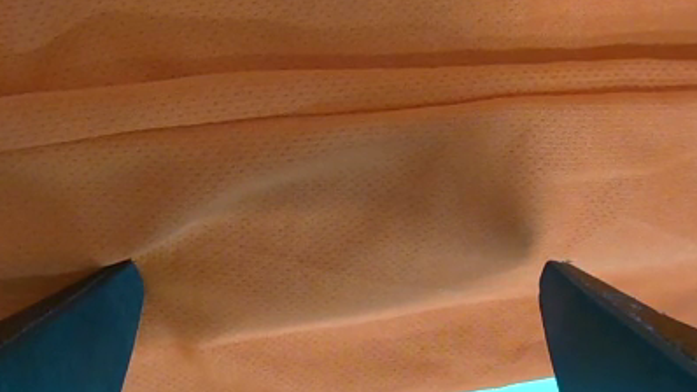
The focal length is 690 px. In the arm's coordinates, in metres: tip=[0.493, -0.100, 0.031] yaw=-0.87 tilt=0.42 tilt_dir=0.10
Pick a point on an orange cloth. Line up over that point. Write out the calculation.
Orange cloth: at (345, 46)
Where the gripper would land: (332, 267)
Error right in the image: about 0.004 m
Error up in the image: about 0.048 m
Image right, in the arm's axes = (cos(yaw), sin(yaw)) = (cos(-0.87), sin(-0.87)) = (0.645, -0.764)
Image up, in the arm's axes = (-sin(yaw), cos(yaw)) = (0.764, 0.645)
Move = error right * image right + error up * image up = 0.004 * (0.645, -0.764) + 0.048 * (0.764, 0.645) = (0.039, 0.028) m
Goal = tip + move = (0.493, -0.100) + (0.039, 0.028) = (0.532, -0.072) m
Length of the move = sqrt(0.039^2 + 0.028^2) = 0.048 m
Lined up before moving (within 0.02 m)? 0.048 >= 0.02, so no
